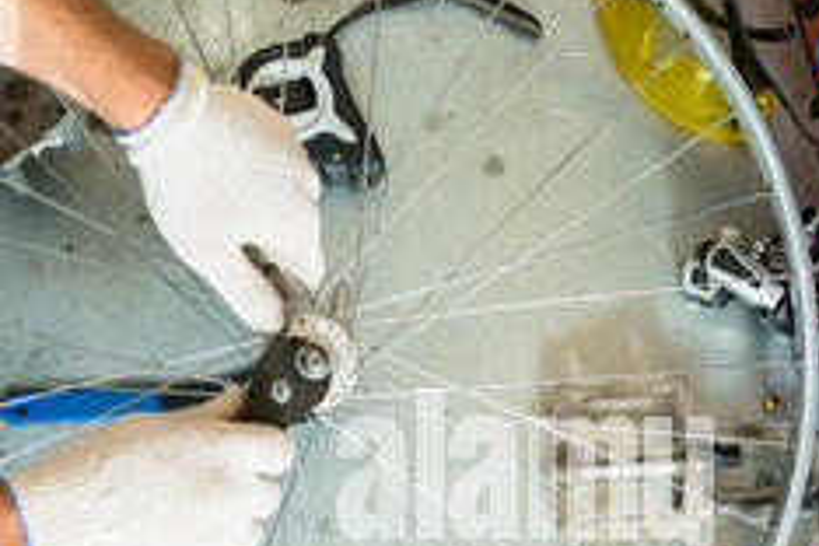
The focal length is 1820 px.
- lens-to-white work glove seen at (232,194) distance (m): 1.03
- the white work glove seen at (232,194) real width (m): 0.09
